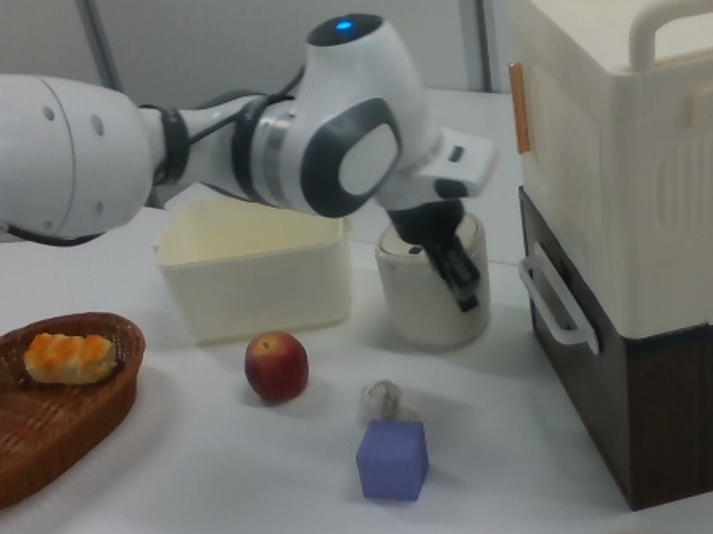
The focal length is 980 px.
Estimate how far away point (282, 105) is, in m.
0.840
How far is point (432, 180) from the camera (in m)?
0.900
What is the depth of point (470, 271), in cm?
98.0
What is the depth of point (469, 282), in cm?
98.2
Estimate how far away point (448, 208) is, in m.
0.952
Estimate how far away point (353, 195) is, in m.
0.824
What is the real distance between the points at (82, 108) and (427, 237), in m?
0.400
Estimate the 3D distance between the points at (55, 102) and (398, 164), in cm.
33.9
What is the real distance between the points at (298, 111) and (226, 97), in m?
0.105
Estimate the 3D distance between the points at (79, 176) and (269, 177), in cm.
22.3
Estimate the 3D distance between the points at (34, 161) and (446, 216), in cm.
43.5
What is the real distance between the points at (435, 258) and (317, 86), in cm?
24.7
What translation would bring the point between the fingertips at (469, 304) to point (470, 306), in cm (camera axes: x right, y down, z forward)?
0.1, 0.2, -1.8
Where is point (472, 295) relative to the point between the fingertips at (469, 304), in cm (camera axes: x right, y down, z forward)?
0.3, -1.0, -2.7
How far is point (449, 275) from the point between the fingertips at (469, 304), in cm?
6.9
